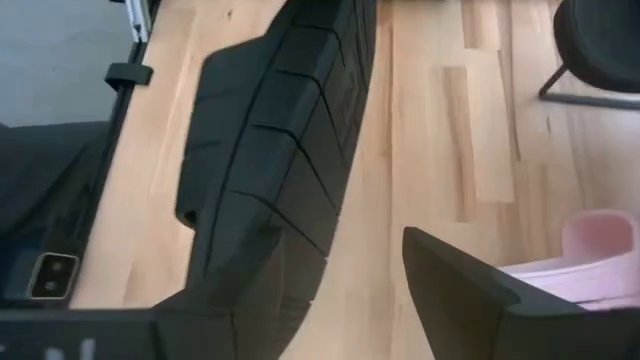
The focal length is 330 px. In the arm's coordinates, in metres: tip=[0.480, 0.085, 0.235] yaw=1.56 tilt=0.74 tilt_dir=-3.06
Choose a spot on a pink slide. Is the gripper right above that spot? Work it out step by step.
Pink slide: at (592, 276)
Where the gripper would land: (348, 286)
Gap right in the image ≈ 0.184 m
Gap up in the image ≈ 0.001 m
Image right, in the arm's axes = (cos(yaw), sin(yaw)) = (cos(1.56), sin(1.56)) = (0.011, 1.000)
Image up, in the arm's axes = (-sin(yaw), cos(yaw)) = (-1.000, 0.011)
Move = gap right × image right + gap up × image up = 0.184 × (0.011, 1.000) + 0.001 × (-1.000, 0.011) = (0.001, 0.184) m
Target = tip + move = (0.480, 0.085) + (0.001, 0.184) = (0.481, 0.269) m
Distance to move = √(0.001² + 0.184²) = 0.184 m
Lined up (within 0.02 m)? 0.184 ≥ 0.02, so no
